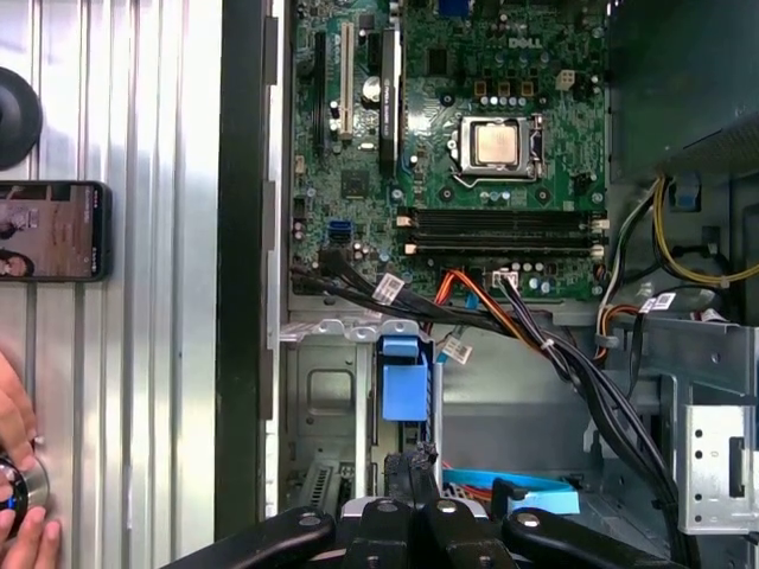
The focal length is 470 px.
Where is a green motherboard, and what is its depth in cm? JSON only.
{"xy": [452, 115], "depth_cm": 36.4}
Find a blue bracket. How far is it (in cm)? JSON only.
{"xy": [407, 372], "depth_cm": 22.2}
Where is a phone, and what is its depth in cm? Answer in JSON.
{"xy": [56, 219], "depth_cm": 36.3}
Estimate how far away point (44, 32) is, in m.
0.38
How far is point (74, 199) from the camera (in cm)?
36.3
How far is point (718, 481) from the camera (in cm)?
21.7
